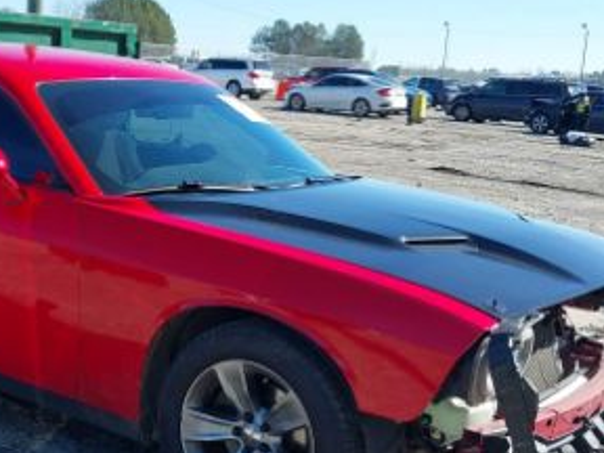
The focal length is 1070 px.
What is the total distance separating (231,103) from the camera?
204 inches

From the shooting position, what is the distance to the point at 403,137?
27.1 metres

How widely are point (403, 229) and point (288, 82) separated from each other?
4139cm

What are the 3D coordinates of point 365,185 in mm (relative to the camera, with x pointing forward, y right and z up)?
(4904, 283, 181)

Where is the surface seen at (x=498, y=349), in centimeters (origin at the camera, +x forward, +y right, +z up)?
(331, 59, -37)

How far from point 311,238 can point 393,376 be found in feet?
2.19

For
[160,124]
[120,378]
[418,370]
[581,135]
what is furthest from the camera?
[581,135]

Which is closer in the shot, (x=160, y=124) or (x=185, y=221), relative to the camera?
(x=185, y=221)

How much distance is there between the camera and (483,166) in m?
19.7

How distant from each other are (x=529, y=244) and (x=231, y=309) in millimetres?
1190

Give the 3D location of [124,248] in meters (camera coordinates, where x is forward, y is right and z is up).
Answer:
(3.79, -0.63, -0.08)

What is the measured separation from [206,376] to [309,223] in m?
0.68

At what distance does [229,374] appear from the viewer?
3.60 m

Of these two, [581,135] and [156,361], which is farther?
[581,135]

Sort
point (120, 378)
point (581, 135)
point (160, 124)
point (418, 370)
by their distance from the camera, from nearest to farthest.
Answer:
point (418, 370) → point (120, 378) → point (160, 124) → point (581, 135)

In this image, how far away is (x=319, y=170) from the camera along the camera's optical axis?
4991 mm

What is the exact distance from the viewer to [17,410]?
4.69 meters

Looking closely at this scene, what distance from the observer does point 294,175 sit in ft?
15.7

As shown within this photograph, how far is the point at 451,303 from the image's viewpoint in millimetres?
3323

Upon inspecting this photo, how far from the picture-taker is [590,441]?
384 cm

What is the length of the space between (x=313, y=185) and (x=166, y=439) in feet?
4.64

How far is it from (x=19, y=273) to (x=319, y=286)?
128 cm

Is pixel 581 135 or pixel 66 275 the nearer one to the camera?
pixel 66 275
